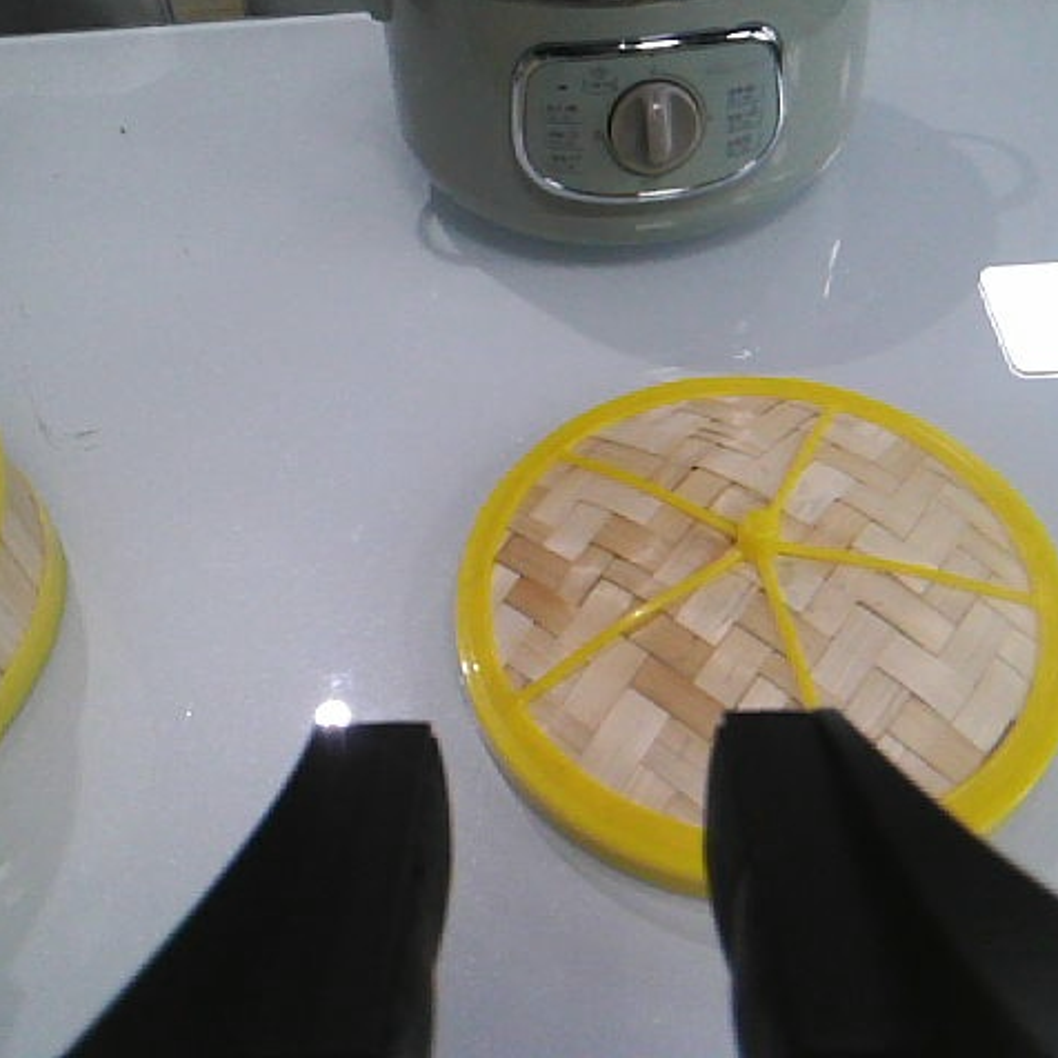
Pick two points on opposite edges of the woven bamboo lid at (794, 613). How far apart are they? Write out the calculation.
True size: about 21.9 cm
Edge pixels: (466, 685), (1057, 556)
Size in the image = sqrt((1057 - 466)^2 + (685 - 556)^2) = 605 px
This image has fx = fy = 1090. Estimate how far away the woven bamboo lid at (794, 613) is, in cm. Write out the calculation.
Distance from the camera = focal length * true size / size in the image = 1090 * 21.9 / 605 = 39.5 cm
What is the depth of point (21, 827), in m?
0.375
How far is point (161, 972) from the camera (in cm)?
7.2
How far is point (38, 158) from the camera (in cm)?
65.1
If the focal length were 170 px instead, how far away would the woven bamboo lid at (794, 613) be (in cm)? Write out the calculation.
Distance from the camera = focal length * true size / size in the image = 170 * 21.9 / 605 = 6.2 cm
